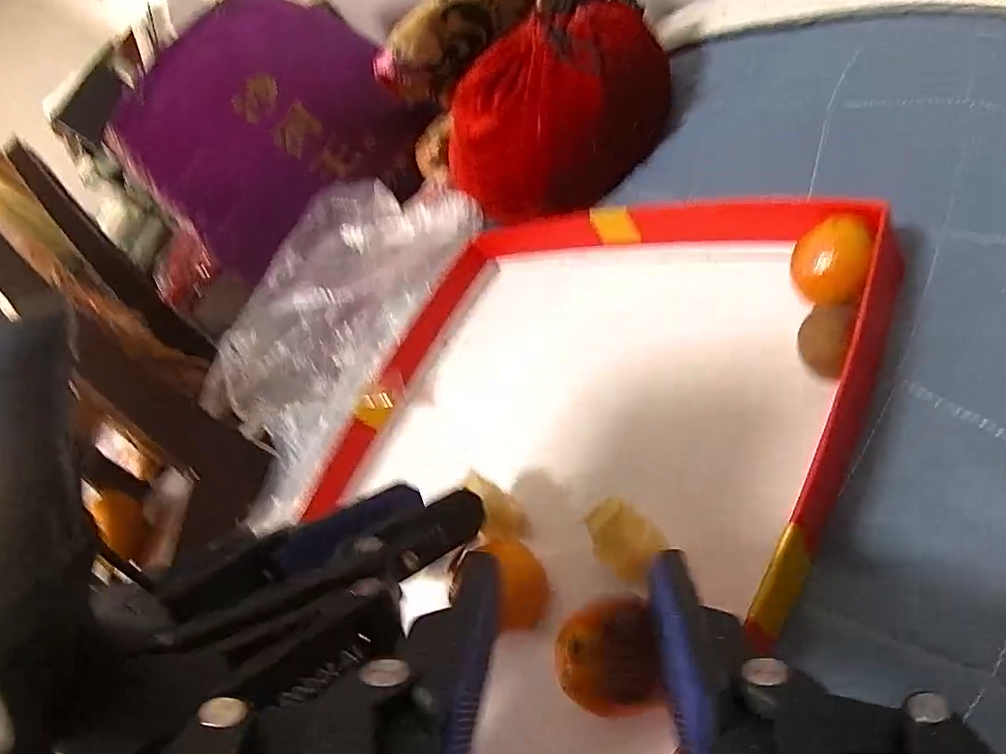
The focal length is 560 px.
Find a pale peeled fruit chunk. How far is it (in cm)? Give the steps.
Position in the image: (628, 541)
Edges: (603, 562), (642, 515)
Span in the image = sqrt((642 - 603)^2 + (562 - 515)^2) = 61 px
True span: about 1.9 cm
Depth = focal length * true span / span in the image = 560 * 1.9 / 61 = 17.4 cm
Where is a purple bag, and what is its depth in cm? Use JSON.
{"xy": [267, 104], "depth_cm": 37.7}
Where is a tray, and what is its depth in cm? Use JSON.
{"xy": [583, 357], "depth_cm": 25.4}
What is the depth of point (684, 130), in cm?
29.3
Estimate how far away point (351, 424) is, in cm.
31.7
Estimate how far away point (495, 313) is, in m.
0.32
